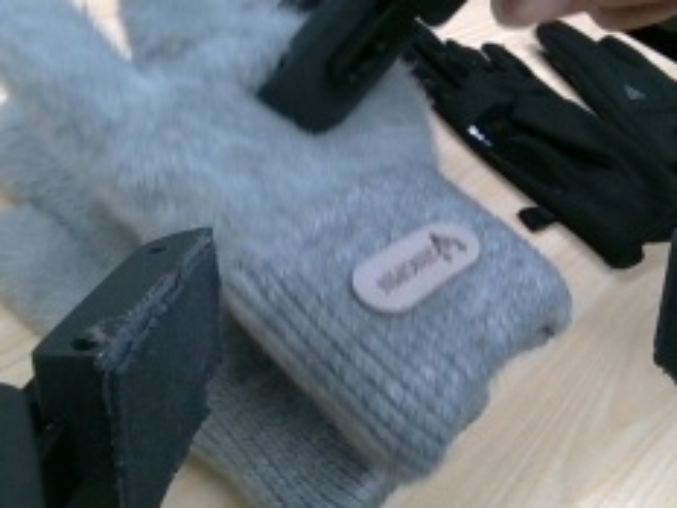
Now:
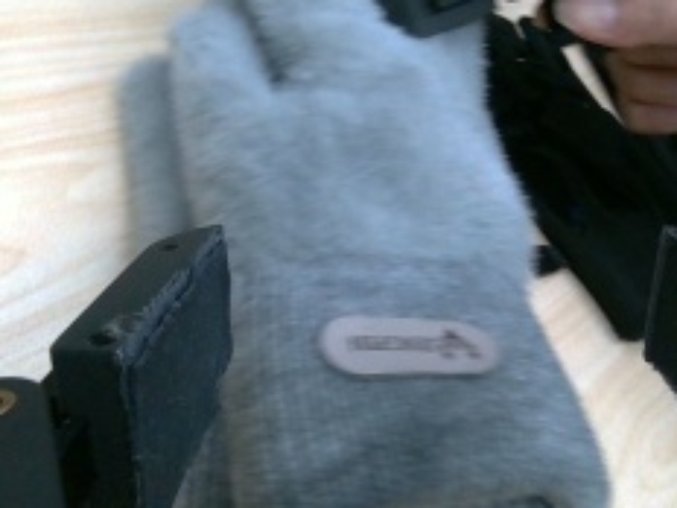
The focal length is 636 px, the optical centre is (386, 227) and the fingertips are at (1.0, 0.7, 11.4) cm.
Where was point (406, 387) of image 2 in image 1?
[440, 299]
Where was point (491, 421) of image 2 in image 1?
[506, 292]
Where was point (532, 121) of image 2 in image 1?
[508, 118]
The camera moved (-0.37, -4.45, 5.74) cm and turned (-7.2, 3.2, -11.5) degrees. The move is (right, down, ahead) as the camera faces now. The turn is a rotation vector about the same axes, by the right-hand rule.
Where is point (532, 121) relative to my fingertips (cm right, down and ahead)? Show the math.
In image 1: (508, 118)
Lens distortion: small
With the camera's turn undone = (508, 118) rotated by (7.2, -3.2, 11.5) degrees = (502, 59)
Parallax in y = 59 − 121 = -62 px
Pixels from centre = 59 − 227 = -168 px
Depth = (focal length × move down − pixels from centre × move ahead) ÷ parallax = (636 × (-4.45) − (-168) × 5.74) ÷ (-62) = (-2830.2 − (-964.32)) ÷ (-62) = -1865.88 ÷ (-62) = 30.1 cm
Right of the camera = (x − centre x) × depth ÷ focal length = (532 − 386) × 30.1 ÷ 636 = 6.9 cm
Down from the camera = (y − centre y) × depth ÷ focal length = (121 − 227) × 30.1 ÷ 636 = -5.0 cm
Offset = (right, down, depth) − fingertips = (6.9, -5.0, 30.1) − (1.0, 0.7, 11.4) = (5.9, -5.7, 18.7) cm
Would the fingertips close on that exact spot? no
